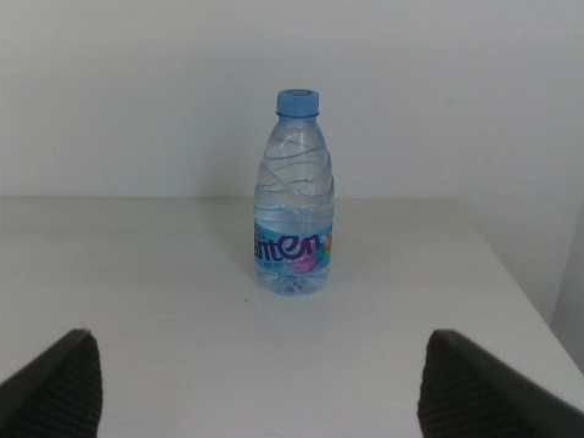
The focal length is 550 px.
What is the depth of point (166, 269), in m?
0.50
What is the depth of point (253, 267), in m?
0.51
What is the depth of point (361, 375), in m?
0.37
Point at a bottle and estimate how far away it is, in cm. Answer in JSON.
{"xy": [296, 184], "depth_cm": 42.3}
